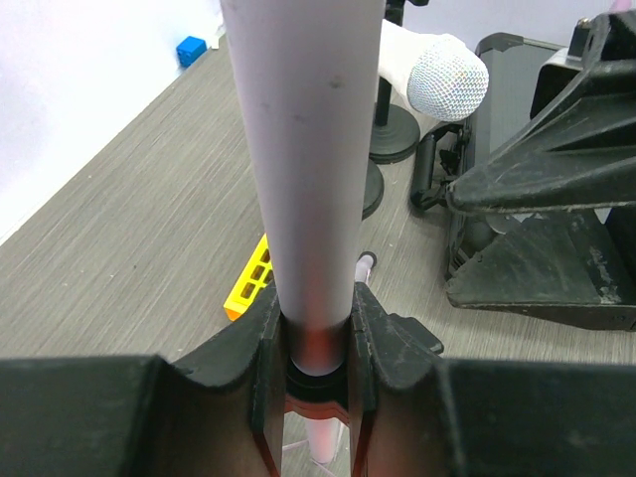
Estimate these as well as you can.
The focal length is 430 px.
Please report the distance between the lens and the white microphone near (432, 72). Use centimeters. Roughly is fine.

25 centimeters

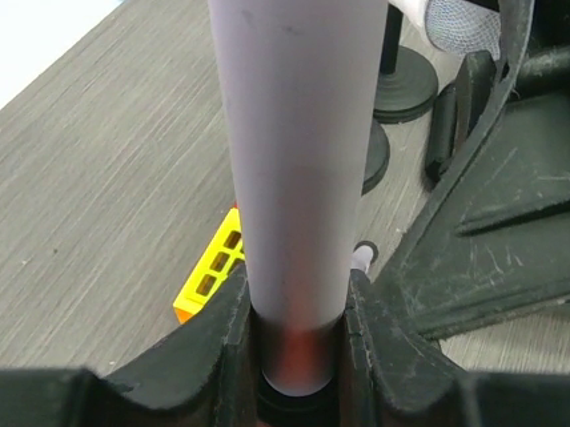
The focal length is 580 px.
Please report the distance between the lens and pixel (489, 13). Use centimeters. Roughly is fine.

25 centimeters

